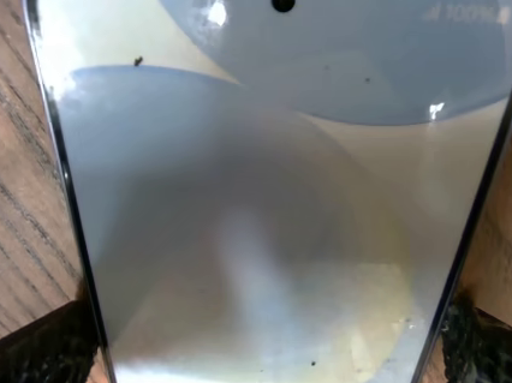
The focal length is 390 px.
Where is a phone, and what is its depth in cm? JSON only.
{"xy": [281, 102], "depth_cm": 6.8}
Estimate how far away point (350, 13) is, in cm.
6.2
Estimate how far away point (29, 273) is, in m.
0.090
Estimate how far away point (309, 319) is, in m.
0.091
